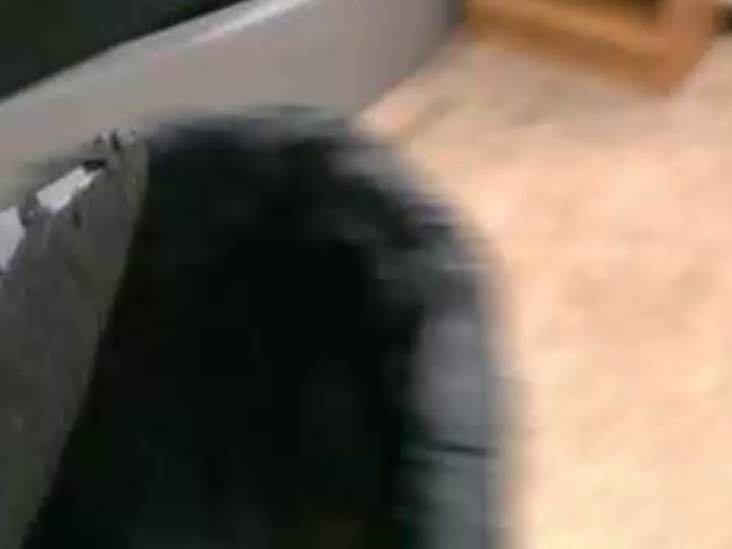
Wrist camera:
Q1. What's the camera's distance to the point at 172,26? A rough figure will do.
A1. 1010 millimetres

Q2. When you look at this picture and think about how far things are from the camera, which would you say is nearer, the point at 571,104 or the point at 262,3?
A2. the point at 262,3

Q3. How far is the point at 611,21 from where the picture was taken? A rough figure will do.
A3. 1308 millimetres

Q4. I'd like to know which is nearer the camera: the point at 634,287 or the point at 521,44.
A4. the point at 634,287

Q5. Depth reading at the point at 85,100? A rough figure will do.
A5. 926 millimetres

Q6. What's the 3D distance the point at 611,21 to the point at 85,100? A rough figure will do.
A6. 875 millimetres

